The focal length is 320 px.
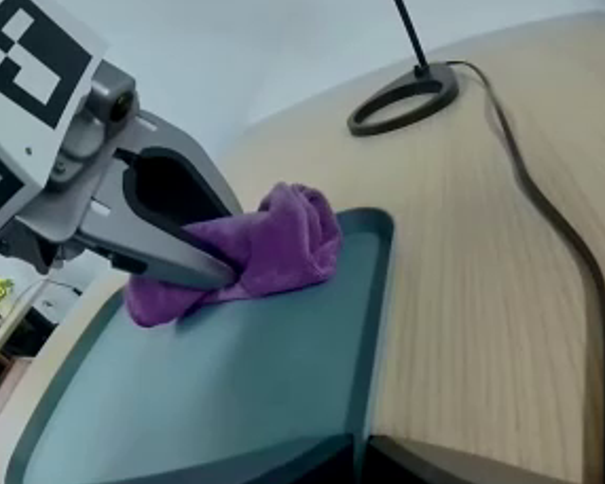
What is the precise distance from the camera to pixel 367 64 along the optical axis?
78.1 centimetres

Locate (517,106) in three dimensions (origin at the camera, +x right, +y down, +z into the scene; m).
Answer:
(0.185, -0.130, 0.240)

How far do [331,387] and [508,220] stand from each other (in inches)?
4.79

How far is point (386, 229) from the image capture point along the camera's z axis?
0.188 meters

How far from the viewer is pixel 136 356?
9.23 inches

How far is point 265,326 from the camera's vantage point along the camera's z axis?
0.180 meters

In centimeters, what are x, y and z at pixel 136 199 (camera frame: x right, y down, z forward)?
(-9.3, -2.5, 17.7)

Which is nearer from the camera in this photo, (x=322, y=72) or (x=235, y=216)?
(x=235, y=216)

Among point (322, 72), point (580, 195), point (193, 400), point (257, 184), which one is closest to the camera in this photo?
point (580, 195)

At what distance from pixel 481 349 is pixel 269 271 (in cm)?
12.8

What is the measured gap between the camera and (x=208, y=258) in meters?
0.196

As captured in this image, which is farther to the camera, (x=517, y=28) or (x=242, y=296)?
(x=517, y=28)

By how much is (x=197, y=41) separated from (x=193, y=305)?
94.3cm

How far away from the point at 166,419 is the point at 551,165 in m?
0.272

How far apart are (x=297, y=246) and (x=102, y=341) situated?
0.249m

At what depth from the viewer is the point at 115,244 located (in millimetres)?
160

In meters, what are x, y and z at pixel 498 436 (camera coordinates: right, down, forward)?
(0.058, 0.059, 0.074)

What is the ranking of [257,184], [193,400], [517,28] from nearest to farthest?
[193,400] → [257,184] → [517,28]

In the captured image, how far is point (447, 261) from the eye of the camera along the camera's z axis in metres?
0.146

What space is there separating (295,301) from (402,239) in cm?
7.2

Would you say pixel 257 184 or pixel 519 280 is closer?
pixel 519 280

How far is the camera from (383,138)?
1.070ft

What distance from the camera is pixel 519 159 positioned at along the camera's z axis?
17.8cm
